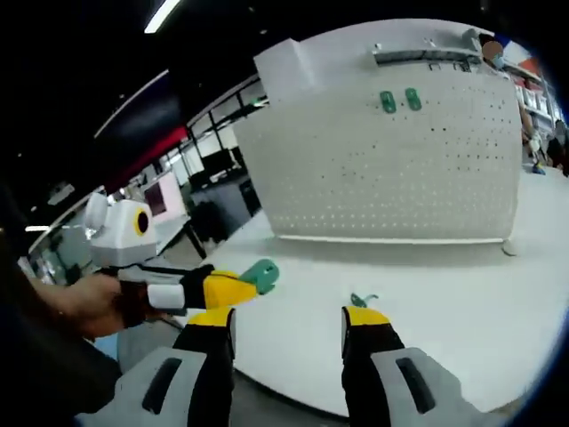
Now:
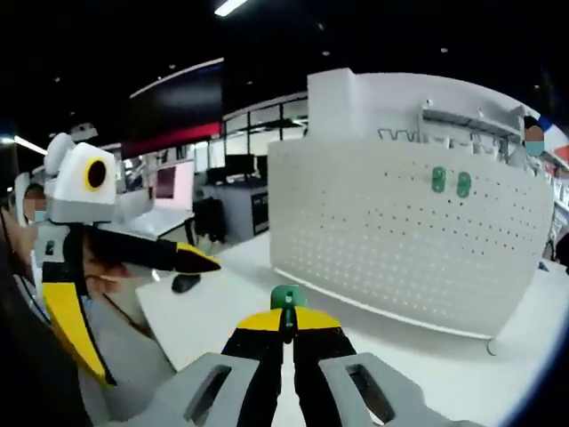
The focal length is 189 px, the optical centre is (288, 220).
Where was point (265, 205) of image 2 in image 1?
[253, 189]
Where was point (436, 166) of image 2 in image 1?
[382, 91]
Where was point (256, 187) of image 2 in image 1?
[240, 176]
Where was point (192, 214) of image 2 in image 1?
[188, 218]
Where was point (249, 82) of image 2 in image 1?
[199, 84]
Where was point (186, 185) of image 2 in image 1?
[174, 194]
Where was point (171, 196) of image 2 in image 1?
[164, 209]
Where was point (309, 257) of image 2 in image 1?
[303, 212]
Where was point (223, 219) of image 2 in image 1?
[220, 217]
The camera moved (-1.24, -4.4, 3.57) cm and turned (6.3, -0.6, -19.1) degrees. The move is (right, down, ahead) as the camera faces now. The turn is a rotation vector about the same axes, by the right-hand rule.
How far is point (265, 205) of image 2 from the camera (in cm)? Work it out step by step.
Same point in image 1: (253, 189)
Lens distortion: small
Without the rotation = (253, 189) rotated by (-6.3, 0.6, 19.1) degrees = (264, 200)
Disparity in y = 200 - 205 = -5 px, too small to triangulate
Depth ≈ 266.1 cm
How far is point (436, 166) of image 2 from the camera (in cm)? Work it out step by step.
Same point in image 1: (382, 91)
Lens distortion: too large to triangulate
Depth ≈ 23.7 cm
